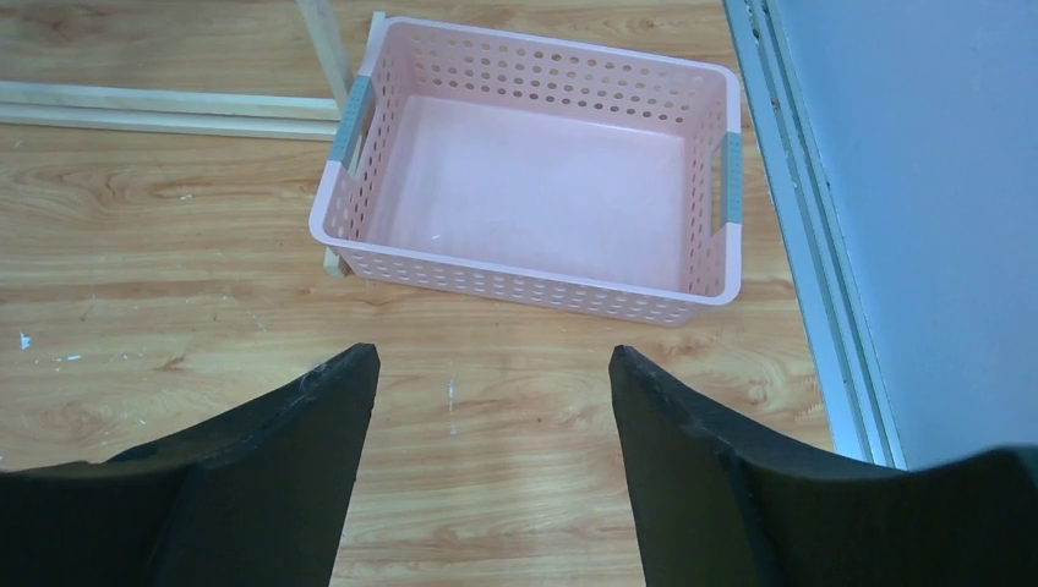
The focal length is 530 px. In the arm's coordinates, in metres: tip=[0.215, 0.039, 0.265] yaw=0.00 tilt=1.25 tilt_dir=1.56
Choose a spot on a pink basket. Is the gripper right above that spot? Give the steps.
Pink basket: pixel (524, 195)
Where the gripper would land: (494, 448)
Offset right in the image ≈ 0.022 m
Offset up in the image ≈ 0.214 m
Image right, in the arm's axes = (cos(yaw), sin(yaw)) = (cos(0.00), sin(0.00)) = (1.000, 0.000)
Image up, in the arm's axes = (-sin(yaw), cos(yaw)) = (0.000, 1.000)
Move = offset right × image right + offset up × image up = 0.022 × (1.000, 0.000) + 0.214 × (0.000, 1.000) = (0.022, 0.214) m
New position = tip + move = (0.215, 0.039) + (0.022, 0.214) = (0.237, 0.253) m
Distance to move = √(0.022² + 0.214²) = 0.215 m
Lined up (within 0.02 m)? 0.215 ≥ 0.02, so no
